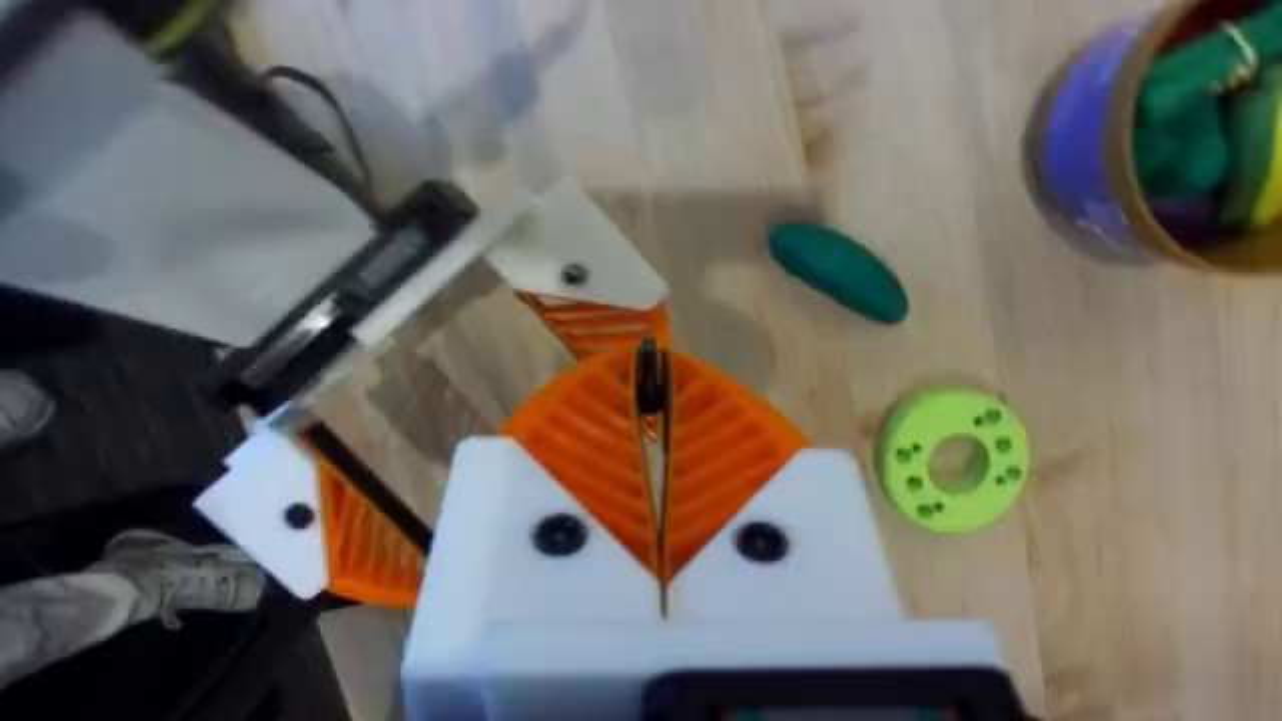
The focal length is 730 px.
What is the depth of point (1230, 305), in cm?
44.7
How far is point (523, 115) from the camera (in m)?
0.408
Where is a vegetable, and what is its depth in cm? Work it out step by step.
Pixel: (836, 271)
Edges: (771, 225), (909, 310)
Apparent span = √((909 − 771)² + (310 − 225)²) = 162 px
Real span ≈ 9.2 cm
Depth = focal length × real span ÷ apparent span = 730 × 9.2 ÷ 162 = 41.5 cm
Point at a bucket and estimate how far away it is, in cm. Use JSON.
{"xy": [1092, 141], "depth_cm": 35.0}
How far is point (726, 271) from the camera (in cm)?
43.0
